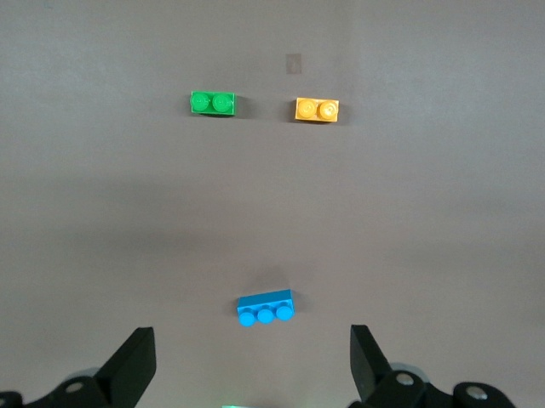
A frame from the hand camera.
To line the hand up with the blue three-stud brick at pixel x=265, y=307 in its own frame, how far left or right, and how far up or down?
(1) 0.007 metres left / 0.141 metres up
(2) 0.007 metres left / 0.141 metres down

2

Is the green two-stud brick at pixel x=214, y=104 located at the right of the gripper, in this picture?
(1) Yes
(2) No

2

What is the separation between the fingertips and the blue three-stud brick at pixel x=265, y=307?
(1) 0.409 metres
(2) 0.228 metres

1

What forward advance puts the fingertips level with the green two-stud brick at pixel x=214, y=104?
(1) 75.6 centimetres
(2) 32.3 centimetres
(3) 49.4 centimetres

2

